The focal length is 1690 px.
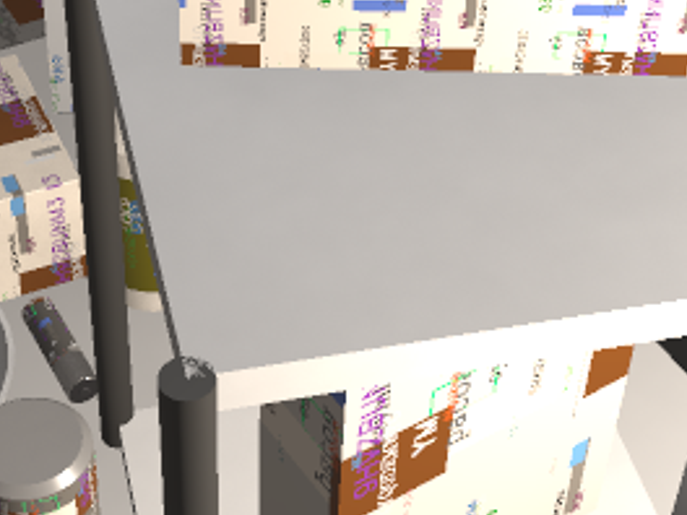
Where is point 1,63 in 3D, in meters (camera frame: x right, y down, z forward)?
(-0.196, -0.111, 0.958)

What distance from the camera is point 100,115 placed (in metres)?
0.705

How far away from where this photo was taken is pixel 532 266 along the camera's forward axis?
0.533m

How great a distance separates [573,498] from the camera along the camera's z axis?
800 millimetres

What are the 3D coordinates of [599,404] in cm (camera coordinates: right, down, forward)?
(11.3, 6.5, 75.6)

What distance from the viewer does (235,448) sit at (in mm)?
840

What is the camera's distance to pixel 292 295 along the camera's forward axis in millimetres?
519

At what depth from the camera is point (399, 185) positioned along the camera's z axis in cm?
55.7

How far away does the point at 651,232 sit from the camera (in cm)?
54.6

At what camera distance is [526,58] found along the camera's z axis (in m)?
0.597

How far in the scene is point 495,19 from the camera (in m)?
0.584
